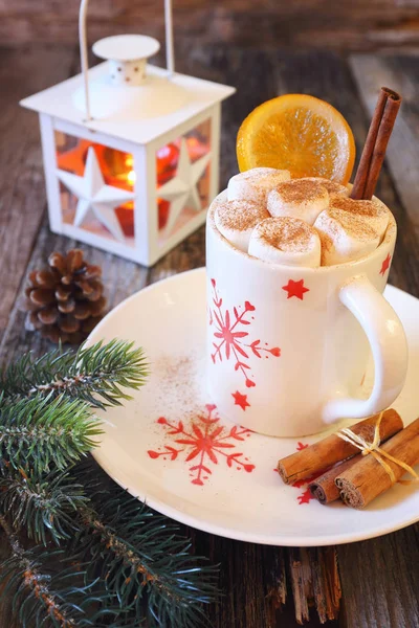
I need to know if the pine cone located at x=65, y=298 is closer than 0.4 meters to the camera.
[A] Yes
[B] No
B
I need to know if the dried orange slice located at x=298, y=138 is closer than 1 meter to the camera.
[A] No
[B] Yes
B
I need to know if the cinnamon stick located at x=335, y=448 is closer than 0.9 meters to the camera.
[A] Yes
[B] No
A
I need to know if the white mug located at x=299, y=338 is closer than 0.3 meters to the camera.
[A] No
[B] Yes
A
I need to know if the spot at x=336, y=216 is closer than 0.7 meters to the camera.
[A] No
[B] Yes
B
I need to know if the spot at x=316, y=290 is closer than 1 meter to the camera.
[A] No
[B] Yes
B
